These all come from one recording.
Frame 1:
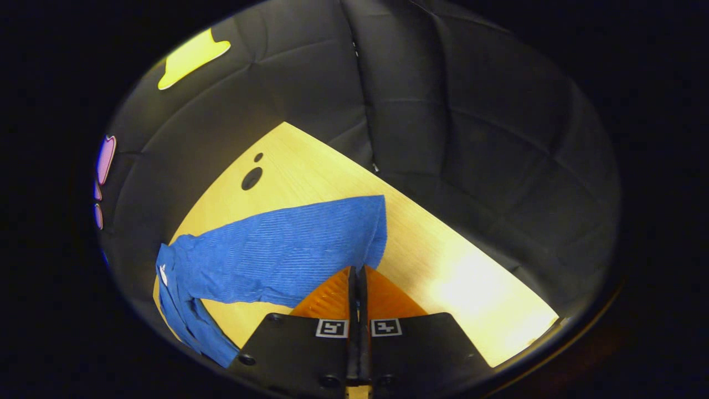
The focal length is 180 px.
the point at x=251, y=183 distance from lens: 0.264 metres
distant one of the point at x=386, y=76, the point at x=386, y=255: the point at x=386, y=76
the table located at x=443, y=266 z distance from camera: 0.135 metres
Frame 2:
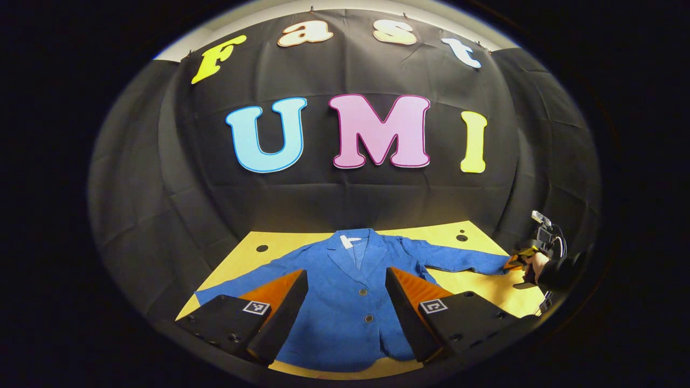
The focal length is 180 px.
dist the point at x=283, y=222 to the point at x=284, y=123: 0.435 metres
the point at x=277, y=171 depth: 0.558 metres
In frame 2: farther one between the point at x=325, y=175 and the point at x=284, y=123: the point at x=325, y=175
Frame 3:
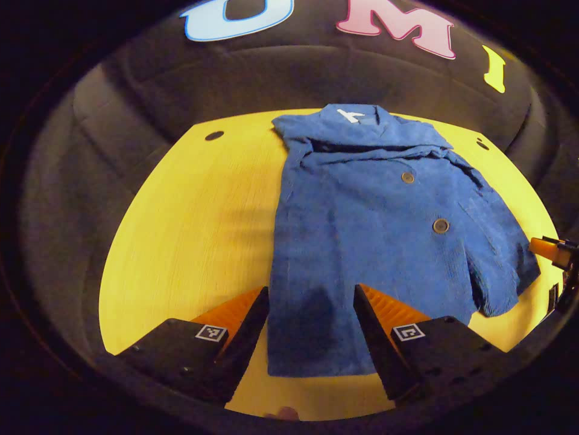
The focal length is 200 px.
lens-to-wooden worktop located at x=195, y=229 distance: 0.264 metres
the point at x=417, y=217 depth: 0.217 metres
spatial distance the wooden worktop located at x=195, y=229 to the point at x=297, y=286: 0.176 metres
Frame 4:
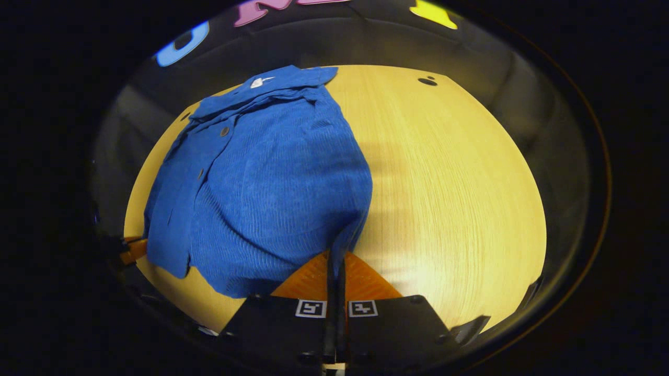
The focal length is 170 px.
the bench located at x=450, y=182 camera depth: 0.165 metres
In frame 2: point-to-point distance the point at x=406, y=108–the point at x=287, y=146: 0.407 metres
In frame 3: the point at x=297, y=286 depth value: 0.192 metres
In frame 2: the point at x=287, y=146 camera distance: 0.515 metres
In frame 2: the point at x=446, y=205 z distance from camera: 0.607 metres
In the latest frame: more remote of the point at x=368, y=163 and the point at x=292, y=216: the point at x=368, y=163
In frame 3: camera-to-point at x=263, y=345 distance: 0.159 metres
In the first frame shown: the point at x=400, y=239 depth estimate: 0.159 metres
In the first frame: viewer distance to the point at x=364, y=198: 0.187 metres
